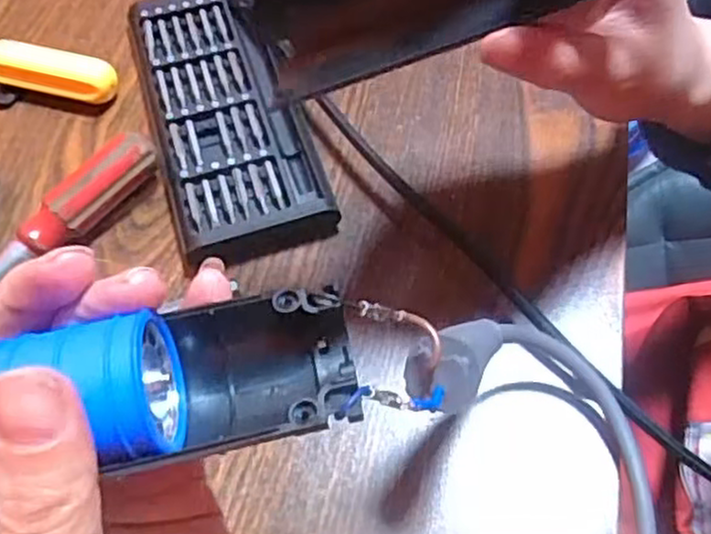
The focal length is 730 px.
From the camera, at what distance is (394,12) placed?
216 millimetres

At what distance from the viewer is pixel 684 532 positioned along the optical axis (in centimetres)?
41.4

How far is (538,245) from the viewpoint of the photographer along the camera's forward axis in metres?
0.32

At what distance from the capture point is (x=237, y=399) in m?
0.17

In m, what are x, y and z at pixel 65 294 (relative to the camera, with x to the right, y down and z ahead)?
(-0.062, 0.006, 0.164)

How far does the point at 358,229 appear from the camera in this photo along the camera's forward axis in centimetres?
32.0

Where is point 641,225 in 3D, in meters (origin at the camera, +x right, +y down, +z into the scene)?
(0.223, -0.032, 0.548)

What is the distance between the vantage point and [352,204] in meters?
0.33

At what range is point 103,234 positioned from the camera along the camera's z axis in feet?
1.06

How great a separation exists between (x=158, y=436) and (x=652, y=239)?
48.4 centimetres

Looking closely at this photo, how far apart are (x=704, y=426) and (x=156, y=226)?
330mm

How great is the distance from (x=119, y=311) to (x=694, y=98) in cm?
21.2

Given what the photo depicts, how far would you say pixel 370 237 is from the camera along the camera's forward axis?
0.32 m

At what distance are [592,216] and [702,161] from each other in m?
0.05

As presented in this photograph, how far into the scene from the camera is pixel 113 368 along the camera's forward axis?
0.15 metres

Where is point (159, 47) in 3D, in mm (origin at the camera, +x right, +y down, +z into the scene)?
(-94, -107, 361)

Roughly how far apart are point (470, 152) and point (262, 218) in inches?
4.07

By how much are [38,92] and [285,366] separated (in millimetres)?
252
